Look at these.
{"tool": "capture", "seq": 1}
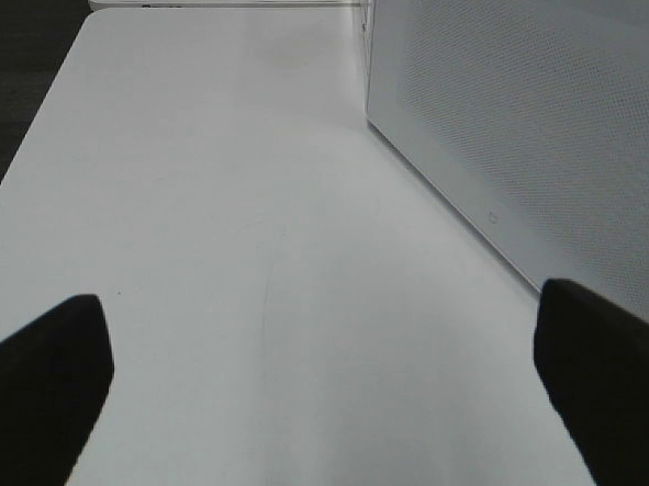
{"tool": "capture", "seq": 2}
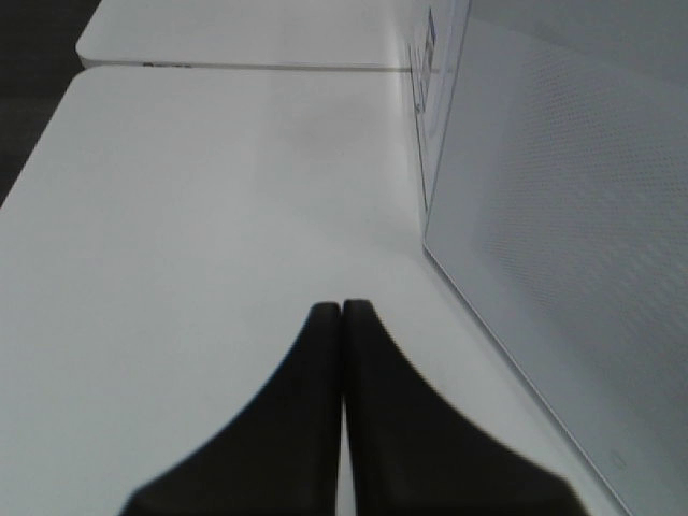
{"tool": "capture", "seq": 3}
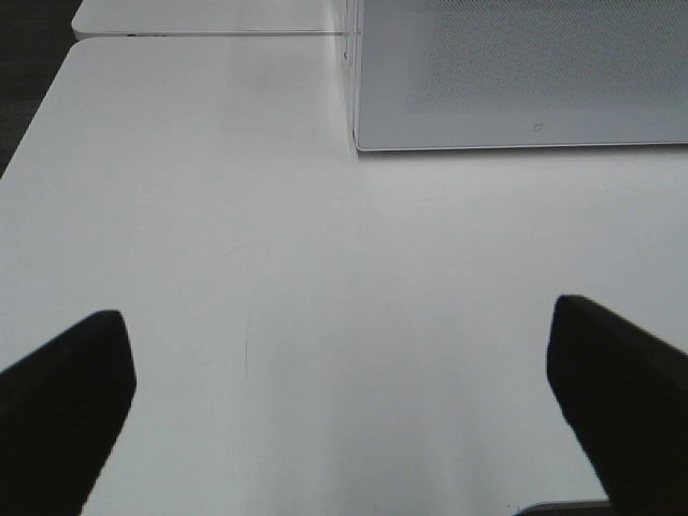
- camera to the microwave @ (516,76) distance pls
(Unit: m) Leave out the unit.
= 0.473
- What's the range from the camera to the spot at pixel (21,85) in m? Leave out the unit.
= 2.032
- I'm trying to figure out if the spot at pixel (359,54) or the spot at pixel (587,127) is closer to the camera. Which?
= spot at pixel (359,54)
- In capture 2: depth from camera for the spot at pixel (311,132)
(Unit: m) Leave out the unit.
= 0.495
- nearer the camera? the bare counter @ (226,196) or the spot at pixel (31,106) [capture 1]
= bare counter @ (226,196)
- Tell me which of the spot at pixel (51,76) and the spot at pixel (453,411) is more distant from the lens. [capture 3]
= spot at pixel (51,76)
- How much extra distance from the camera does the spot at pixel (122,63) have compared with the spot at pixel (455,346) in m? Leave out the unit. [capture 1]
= 0.228
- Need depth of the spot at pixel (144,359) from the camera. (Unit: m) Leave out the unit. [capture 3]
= 0.392
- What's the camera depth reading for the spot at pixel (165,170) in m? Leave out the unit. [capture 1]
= 0.509
